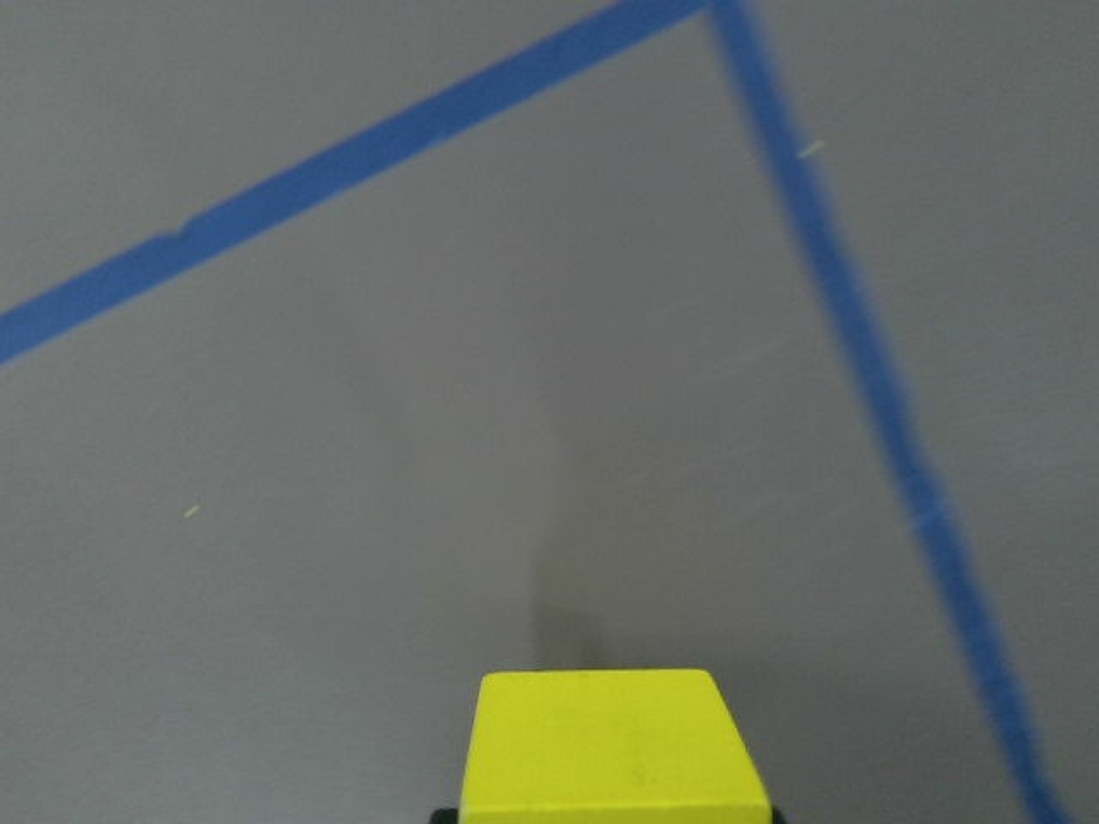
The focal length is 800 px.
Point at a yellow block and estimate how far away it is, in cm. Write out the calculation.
Position in the image: (596, 745)
Edges: (471, 746), (742, 746)
Apparent size = 742 - 471 = 271 px
Physical size ~ 4.7 cm
Depth = focal length * physical size / apparent size = 800 * 4.7 / 271 = 13.9 cm
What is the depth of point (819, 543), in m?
0.187
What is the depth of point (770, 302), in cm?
18.1
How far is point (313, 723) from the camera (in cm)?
18.8
